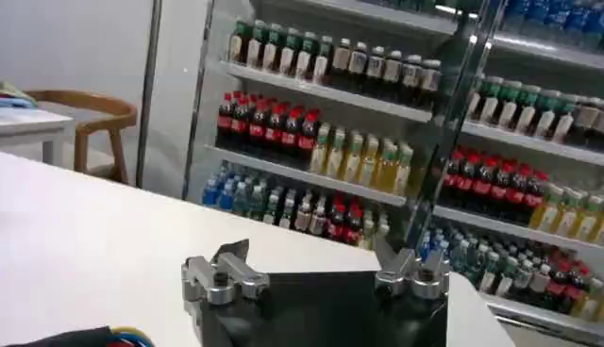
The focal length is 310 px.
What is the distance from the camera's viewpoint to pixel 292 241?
0.58 m

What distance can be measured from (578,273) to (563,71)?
0.87 m

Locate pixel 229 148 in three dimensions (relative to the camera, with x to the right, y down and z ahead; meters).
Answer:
(-0.334, -0.137, 1.378)

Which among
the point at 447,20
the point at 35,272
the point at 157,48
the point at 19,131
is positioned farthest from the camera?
the point at 157,48

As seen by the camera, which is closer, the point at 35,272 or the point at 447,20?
the point at 35,272

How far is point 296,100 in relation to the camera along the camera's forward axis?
1596 millimetres

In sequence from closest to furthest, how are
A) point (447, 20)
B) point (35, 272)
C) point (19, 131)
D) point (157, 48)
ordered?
point (35, 272)
point (19, 131)
point (447, 20)
point (157, 48)

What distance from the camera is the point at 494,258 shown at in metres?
1.34

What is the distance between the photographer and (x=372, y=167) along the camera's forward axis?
1314 mm

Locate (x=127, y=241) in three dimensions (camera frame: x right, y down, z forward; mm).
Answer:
(-266, 93, 464)

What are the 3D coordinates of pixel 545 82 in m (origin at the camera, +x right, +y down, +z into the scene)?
(1.078, -0.437, 1.391)

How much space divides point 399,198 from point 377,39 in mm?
771

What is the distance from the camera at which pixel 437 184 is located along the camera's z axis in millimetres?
1194

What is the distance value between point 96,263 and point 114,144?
4.291 feet

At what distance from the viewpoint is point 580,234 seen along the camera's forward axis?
1.29 meters

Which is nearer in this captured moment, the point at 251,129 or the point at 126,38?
the point at 251,129

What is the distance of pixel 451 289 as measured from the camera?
54.8 centimetres

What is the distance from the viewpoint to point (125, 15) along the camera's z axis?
1.85m

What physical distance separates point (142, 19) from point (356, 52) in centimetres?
138.9

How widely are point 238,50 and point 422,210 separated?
98.7 cm

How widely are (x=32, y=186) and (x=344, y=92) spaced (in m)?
0.99

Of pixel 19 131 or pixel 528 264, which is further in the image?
pixel 528 264

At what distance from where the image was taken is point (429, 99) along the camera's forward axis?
4.128ft
